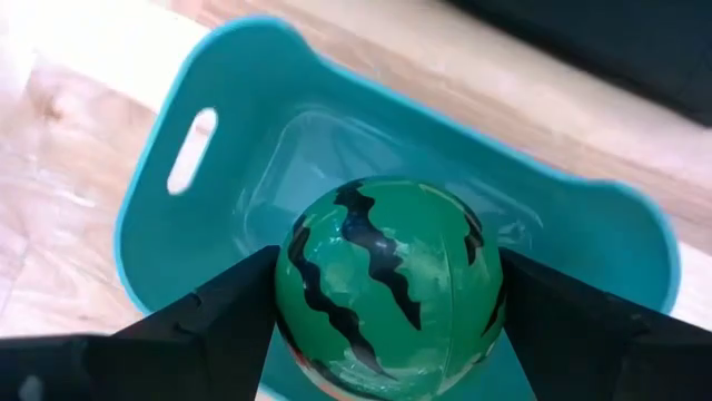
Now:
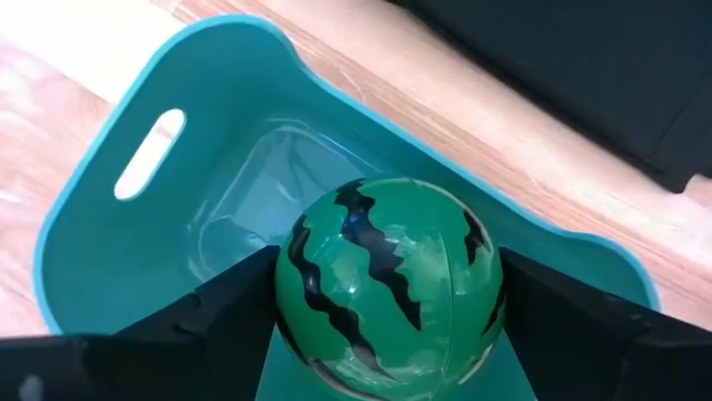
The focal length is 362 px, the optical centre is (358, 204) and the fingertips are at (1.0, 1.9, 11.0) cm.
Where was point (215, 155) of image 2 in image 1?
[249, 145]
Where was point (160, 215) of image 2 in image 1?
[207, 204]
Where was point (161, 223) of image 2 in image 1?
[209, 211]
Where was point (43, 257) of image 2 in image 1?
[122, 248]
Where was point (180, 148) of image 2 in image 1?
[217, 142]
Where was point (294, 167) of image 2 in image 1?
[323, 148]
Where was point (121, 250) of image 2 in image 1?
[179, 237]
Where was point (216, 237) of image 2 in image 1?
[258, 219]
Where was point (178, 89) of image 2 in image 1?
[209, 90]
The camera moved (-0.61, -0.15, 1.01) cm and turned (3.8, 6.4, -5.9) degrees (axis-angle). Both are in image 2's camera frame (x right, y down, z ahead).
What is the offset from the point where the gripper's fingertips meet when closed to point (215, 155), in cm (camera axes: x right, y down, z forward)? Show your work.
In image 1: (249, 145)
Lens distortion: small
Without the rotation = (249, 145) rotated by (-3.8, -6.4, 5.9) degrees = (210, 154)
Parallax in x = 210 - 215 = -5 px, too small to triangulate
Depth by eye ≈ 14.3 cm
Right of the camera = (x - centre x) · depth / focal length = (215 - 358) · 14.3 / 362 = -5.6 cm
Down from the camera = (y - centre y) · depth / focal length = (155 - 204) · 14.3 / 362 = -1.9 cm
Offset = (right, down, depth) - fingertips = (-5.6, -1.9, 14.3) - (1.0, 1.9, 11.0) = (-6.6, -3.8, 3.3) cm
Would closing now pinch that exact spot? no
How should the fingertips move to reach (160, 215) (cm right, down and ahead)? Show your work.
In image 1: (207, 204)
Lens distortion: small
Without the rotation = (207, 204) rotated by (-3.8, -6.4, 5.9) degrees = (156, 210)
Parallax in y = 210 - 215 = -5 px, too small to triangulate
Depth by eye ≈ 13.1 cm
Right of the camera = (x - centre x) · depth / focal length = (160 - 358) · 13.1 / 362 = -7.2 cm
Down from the camera = (y - centre y) · depth / focal length = (215 - 204) · 13.1 / 362 = 0.4 cm
Offset = (right, down, depth) - fingertips = (-7.2, 0.4, 13.1) - (1.0, 1.9, 11.0) = (-8.2, -1.5, 2.1) cm
Would closing now pinch that exact spot? no
